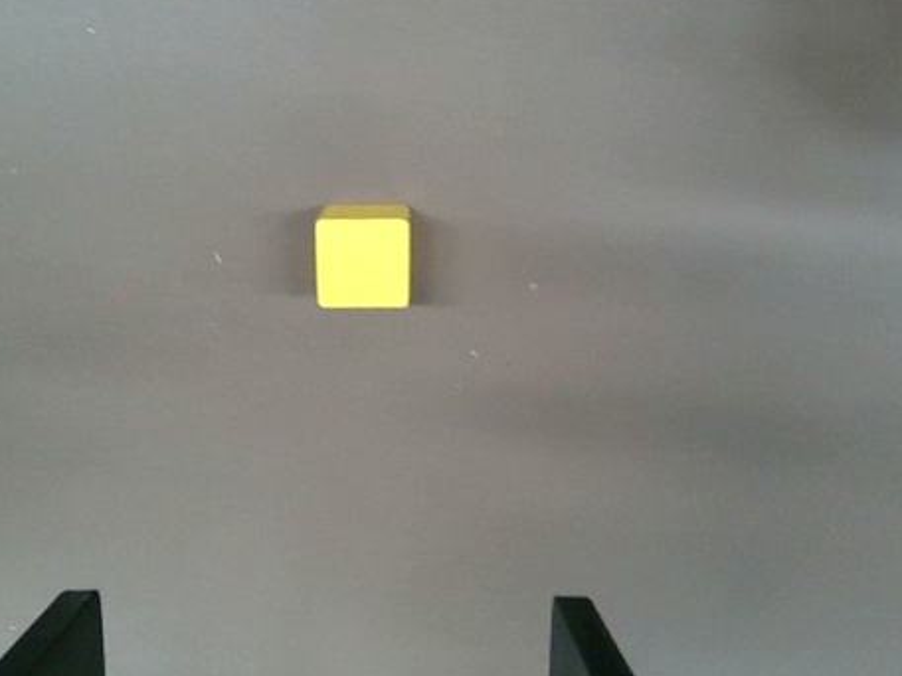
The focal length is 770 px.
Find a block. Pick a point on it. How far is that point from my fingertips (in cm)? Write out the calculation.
Where the fingertips would meet: at (334, 615), depth ~ 16.4 cm
Block: at (362, 255), depth ~ 41.2 cm
Ahead = object depth - fingertip depth = 41.2 - 16.4 = 24.8 cm
Right of the fingertips ~ -0.1 cm
Down from the fingertips ~ -10.3 cm
Distance = sqrt(ahead**2 + right**2 + down**2) = sqrt(24.8**2 + (-0.1)**2 + (-10.3)**2) = 26.9 cm
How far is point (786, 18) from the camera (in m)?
0.408
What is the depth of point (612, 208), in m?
0.446
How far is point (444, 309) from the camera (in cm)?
47.1
